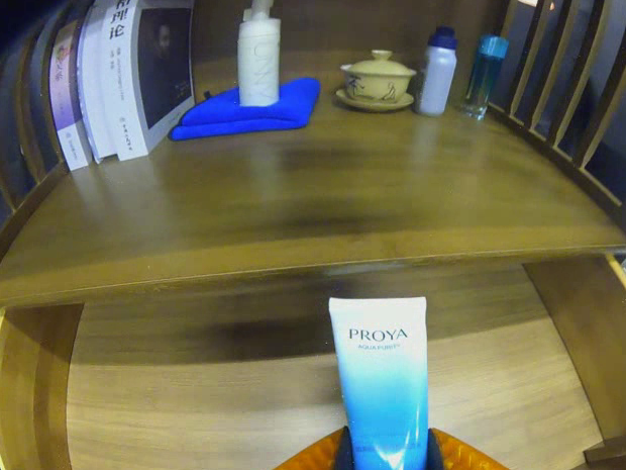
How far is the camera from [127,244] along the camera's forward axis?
194 millimetres

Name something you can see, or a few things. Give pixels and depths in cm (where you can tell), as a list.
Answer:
- countertop (299,212): 20.5 cm
- folded blue cloth (249,117): 30.1 cm
- pulled-open wooden drawer (36,403)
- white pump bottle (258,50)
- saucer (379,106): 32.9 cm
- blue bottle (485,75): 32.1 cm

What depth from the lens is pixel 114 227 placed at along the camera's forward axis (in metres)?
0.209

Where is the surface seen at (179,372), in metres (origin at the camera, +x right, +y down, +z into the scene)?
(-0.116, 0.119, 0.234)

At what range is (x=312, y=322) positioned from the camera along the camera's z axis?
0.852ft

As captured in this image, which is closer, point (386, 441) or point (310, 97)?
point (386, 441)

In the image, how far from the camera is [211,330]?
0.858 feet

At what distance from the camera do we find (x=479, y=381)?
207 millimetres

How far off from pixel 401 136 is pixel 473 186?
0.100 m

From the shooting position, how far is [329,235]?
0.617 ft

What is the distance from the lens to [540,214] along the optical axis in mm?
202

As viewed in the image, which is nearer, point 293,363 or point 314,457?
point 314,457

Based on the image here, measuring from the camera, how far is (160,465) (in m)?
0.173

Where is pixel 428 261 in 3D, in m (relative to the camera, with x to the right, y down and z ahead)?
(0.063, 0.016, 0.173)

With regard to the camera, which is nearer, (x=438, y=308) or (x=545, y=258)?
(x=545, y=258)

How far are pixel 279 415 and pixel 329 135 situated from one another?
0.270m

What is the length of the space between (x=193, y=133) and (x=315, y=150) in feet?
0.430

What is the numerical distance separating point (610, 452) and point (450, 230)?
0.239 m
